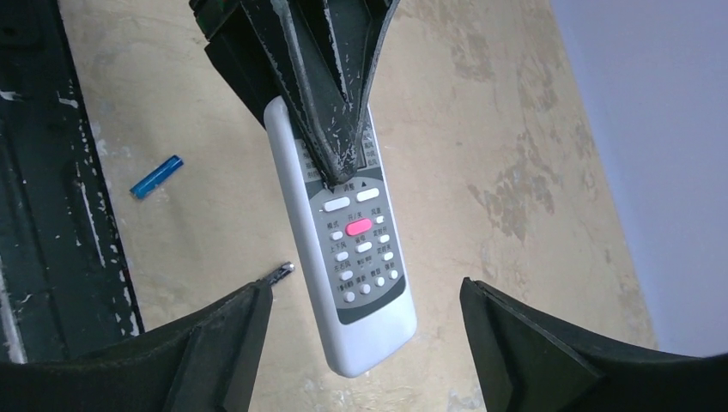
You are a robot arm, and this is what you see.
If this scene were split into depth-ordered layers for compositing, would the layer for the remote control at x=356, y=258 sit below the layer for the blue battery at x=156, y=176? no
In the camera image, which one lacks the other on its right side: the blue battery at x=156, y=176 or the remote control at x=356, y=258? the remote control
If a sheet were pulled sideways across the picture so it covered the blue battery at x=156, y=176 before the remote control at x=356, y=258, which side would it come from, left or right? left
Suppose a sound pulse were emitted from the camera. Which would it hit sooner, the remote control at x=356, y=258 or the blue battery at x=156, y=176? the remote control
